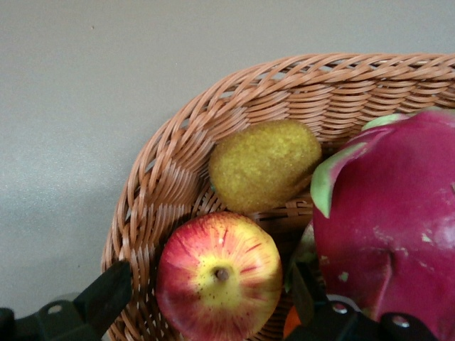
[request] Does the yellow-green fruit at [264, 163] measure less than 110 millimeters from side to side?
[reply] Yes
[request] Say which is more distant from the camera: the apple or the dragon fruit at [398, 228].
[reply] apple
